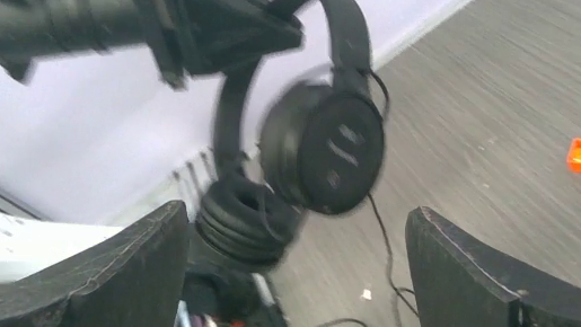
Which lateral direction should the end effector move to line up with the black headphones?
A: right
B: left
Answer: A
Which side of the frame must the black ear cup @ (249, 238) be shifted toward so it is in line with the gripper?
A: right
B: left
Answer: A
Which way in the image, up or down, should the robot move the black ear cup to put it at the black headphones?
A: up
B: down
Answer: A
